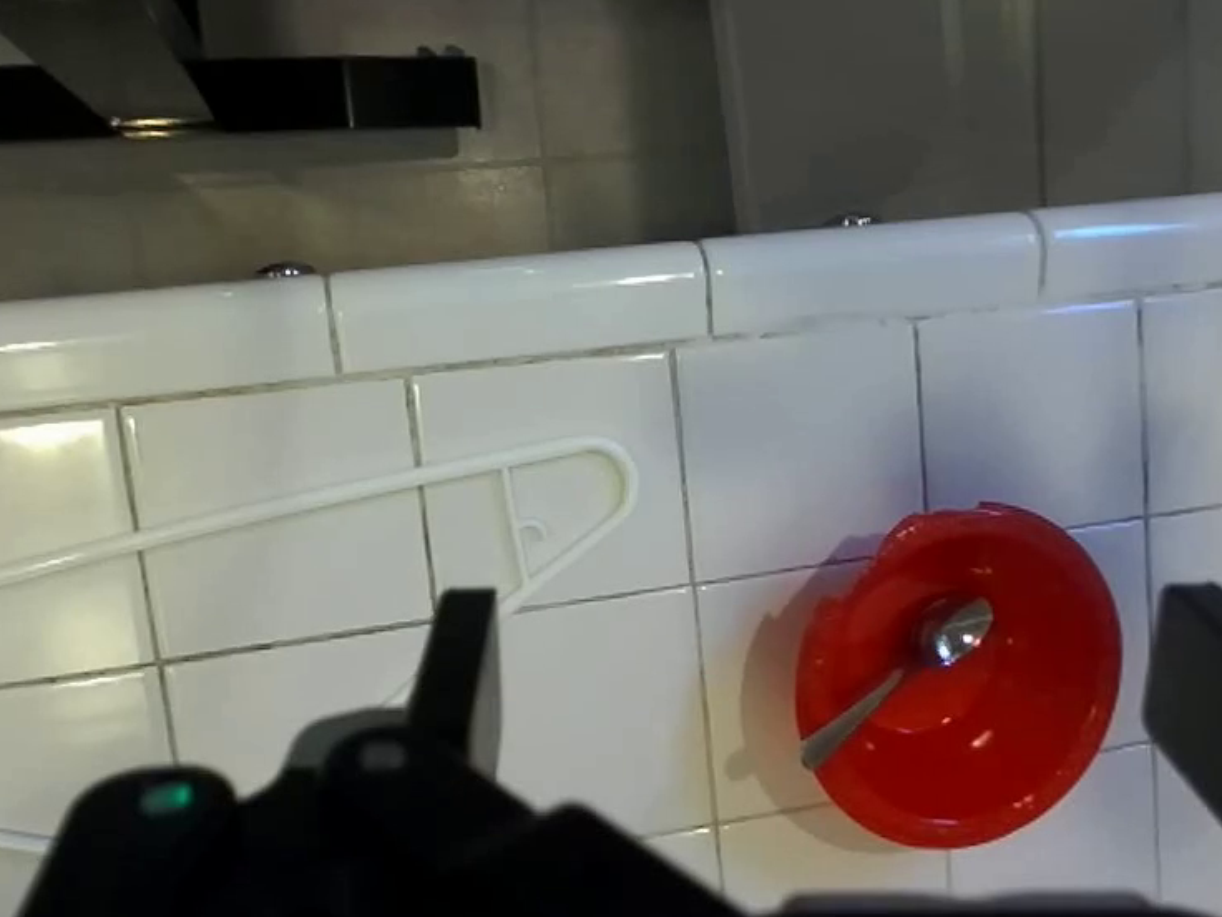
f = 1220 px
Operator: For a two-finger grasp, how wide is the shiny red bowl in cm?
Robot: 15
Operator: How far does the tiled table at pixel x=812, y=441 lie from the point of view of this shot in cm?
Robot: 52
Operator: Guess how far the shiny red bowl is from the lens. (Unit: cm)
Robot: 54
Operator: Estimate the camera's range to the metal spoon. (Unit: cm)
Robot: 54
